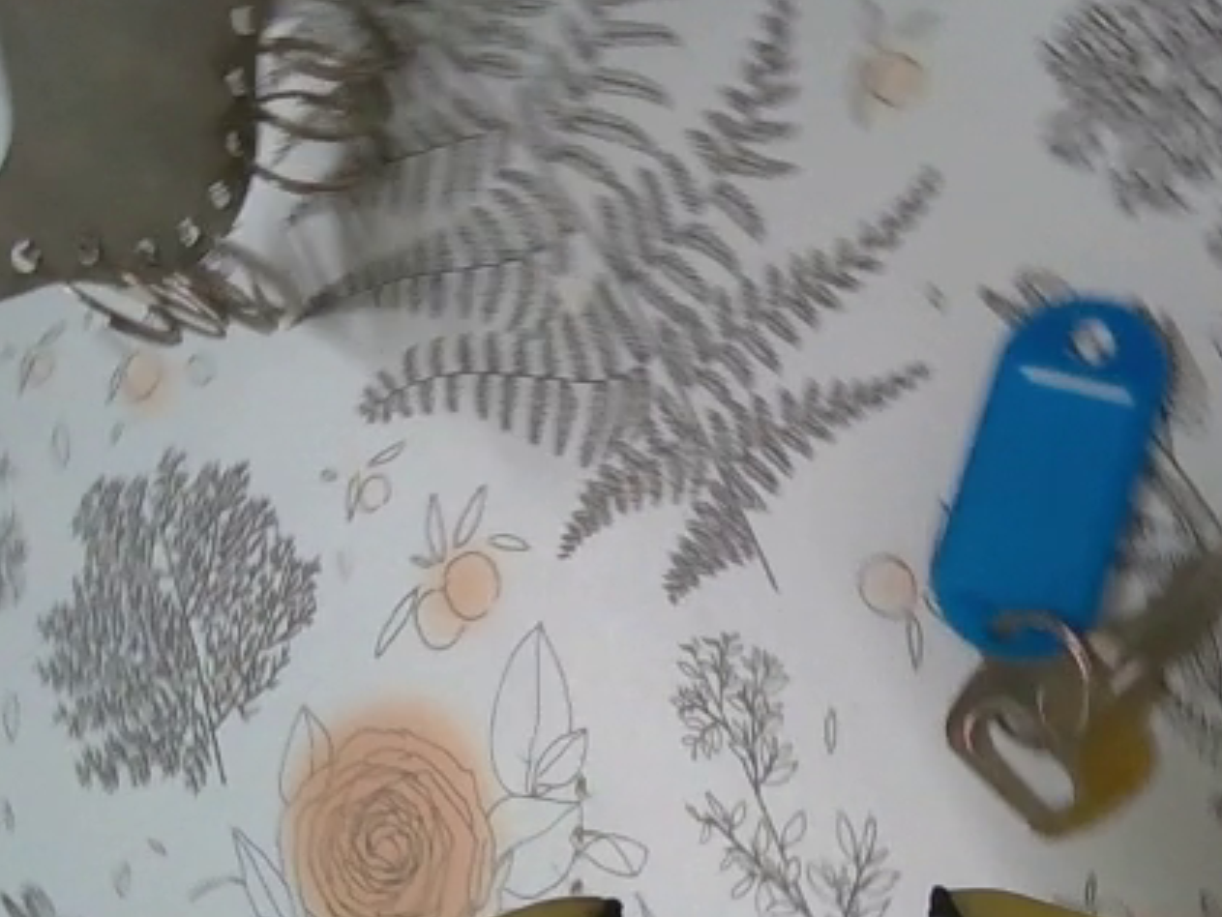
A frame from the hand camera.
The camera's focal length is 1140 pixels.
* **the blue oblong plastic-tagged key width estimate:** 22 millimetres.
